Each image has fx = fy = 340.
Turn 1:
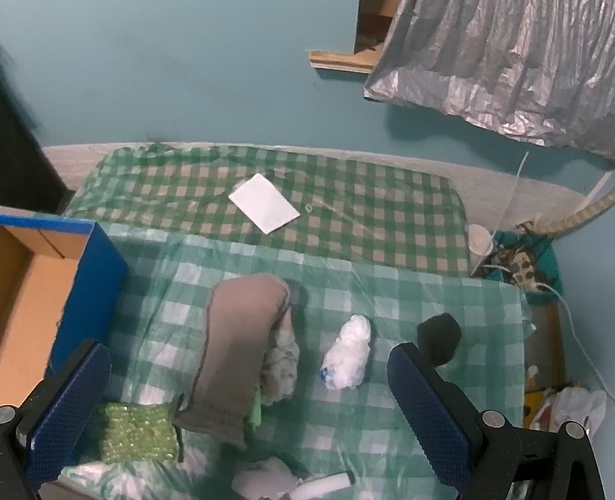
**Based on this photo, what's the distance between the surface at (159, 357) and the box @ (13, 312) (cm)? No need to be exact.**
Around 27 cm.

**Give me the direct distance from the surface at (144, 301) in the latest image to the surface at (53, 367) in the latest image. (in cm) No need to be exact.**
Around 17 cm.

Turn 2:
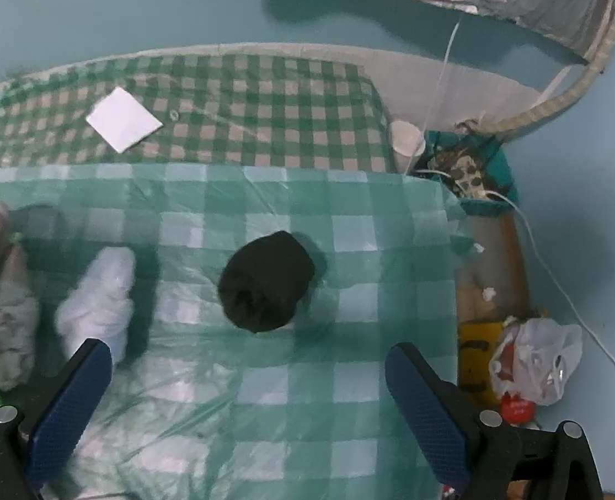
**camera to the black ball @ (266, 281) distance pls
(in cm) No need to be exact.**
Around 22 cm.

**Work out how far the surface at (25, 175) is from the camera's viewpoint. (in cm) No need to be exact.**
Around 24 cm.

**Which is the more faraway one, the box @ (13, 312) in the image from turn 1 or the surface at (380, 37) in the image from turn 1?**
The surface at (380, 37) in the image from turn 1.

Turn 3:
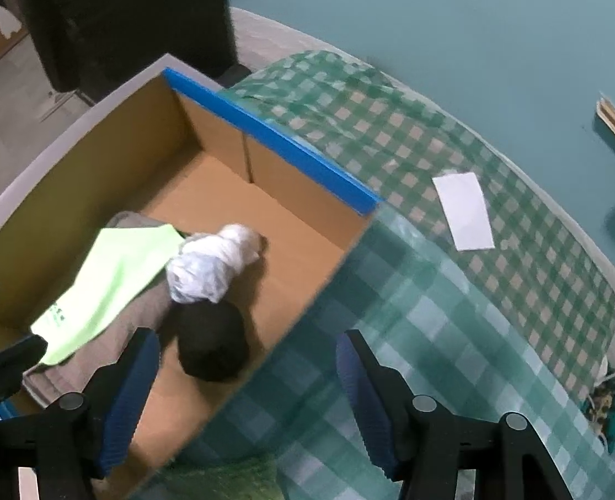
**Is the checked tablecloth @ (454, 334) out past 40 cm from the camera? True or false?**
False.

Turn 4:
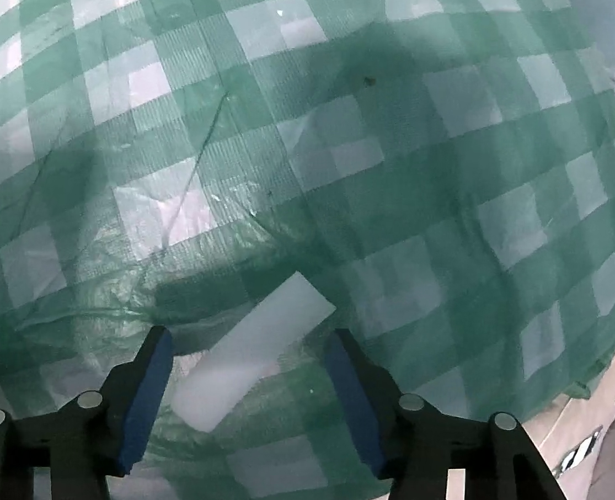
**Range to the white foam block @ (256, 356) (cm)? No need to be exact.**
Around 11 cm.

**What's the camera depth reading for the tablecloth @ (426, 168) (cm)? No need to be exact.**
Around 13 cm.

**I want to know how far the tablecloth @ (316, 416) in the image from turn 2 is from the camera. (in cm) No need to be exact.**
Around 22 cm.

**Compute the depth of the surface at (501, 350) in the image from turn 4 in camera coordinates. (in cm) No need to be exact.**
Around 13 cm.

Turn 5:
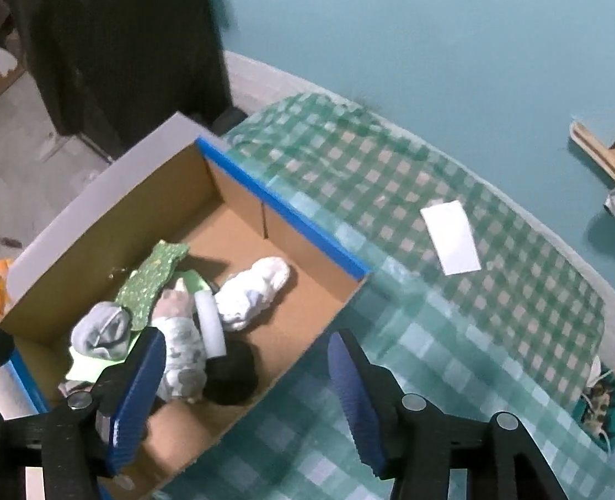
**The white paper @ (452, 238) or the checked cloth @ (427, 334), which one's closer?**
The checked cloth.

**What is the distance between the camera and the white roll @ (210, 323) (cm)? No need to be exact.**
Around 31 cm.

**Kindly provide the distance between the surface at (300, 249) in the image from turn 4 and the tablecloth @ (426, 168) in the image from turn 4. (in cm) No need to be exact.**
Around 6 cm.

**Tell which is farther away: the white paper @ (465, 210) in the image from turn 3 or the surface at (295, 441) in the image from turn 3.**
The white paper @ (465, 210) in the image from turn 3.

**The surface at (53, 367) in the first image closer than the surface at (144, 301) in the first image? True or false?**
True.

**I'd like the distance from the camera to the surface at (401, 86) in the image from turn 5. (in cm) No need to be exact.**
Around 75 cm.

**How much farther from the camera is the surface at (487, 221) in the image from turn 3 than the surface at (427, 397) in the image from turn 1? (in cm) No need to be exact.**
62 cm.

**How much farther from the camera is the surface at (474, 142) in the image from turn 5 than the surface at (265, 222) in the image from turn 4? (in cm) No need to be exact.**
63 cm.

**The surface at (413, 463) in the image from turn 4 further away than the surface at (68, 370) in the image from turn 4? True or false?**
False.

